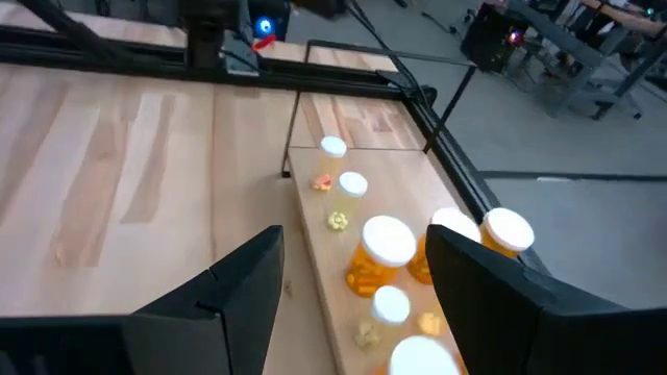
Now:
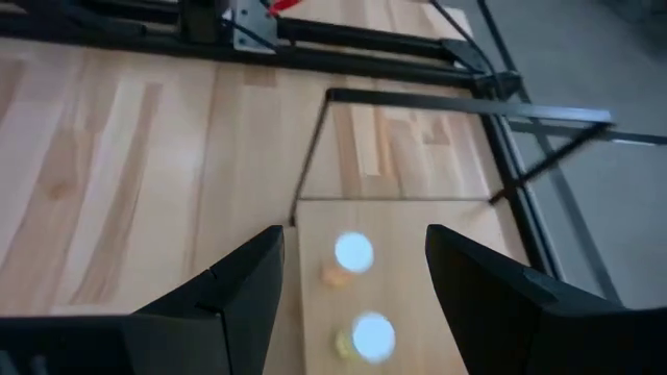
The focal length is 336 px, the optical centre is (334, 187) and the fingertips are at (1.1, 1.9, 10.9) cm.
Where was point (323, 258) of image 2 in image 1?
[311, 177]
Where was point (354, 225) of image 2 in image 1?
[329, 161]
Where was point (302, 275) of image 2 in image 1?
[299, 189]
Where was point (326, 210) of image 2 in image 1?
[308, 153]
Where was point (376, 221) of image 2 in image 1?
[345, 159]
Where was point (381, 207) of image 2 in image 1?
[347, 152]
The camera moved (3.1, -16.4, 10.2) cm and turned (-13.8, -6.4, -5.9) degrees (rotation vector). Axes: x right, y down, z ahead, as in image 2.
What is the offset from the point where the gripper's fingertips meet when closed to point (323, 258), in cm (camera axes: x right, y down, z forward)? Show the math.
In image 1: (311, 177)
Lens distortion: small
Without the rotation = (311, 177) rotated by (13.8, 6.4, 5.9) degrees = (354, 93)
Parallax in y = 93 - 258 = -165 px
Pixels from centre = 93 - 187 = -94 px
Depth = (focal length · move down - pixels from centre · move ahead) / parallax = (336 · (-16.4) - (-94) · 10.2) / (-165) = (-5510.4 - (-958.8)) / (-165) = -4551.6 / (-165) = 27.6 cm
Right of the camera = (x - centre x) · depth / focal length = (323 - 334) · 27.6 / 336 = -0.9 cm
Down from the camera = (y - centre y) · depth / focal length = (258 - 187) · 27.6 / 336 = 5.8 cm
Offset = (right, down, depth) - fingertips = (-0.9, 5.8, 27.6) - (1.1, 1.9, 10.9) = (-2.0, 3.9, 16.7) cm
Would the fingertips close on that exact spot? no
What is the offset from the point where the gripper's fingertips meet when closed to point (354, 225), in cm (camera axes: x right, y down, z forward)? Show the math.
In image 1: (329, 161)
Lens distortion: small
Without the rotation = (329, 161) rotated by (13.8, 6.4, 5.9) degrees = (375, 78)
Parallax in y = 78 - 225 = -147 px
Pixels from centre = 78 - 187 = -109 px
Depth = (focal length · move down - pixels from centre · move ahead) / parallax = (336 · (-16.4) - (-109) · 10.2) / (-147) = (-5510.4 - (-1111.8)) / (-147) = -4398.6 / (-147) = 29.9 cm
Right of the camera = (x - centre x) · depth / focal length = (354 - 334) · 29.9 / 336 = 1.8 cm
Down from the camera = (y - centre y) · depth / focal length = (225 - 187) · 29.9 / 336 = 3.4 cm
Offset = (right, down, depth) - fingertips = (1.8, 3.4, 29.9) - (1.1, 1.9, 10.9) = (0.7, 1.5, 19.0) cm
Would the fingertips close on that exact spot? no
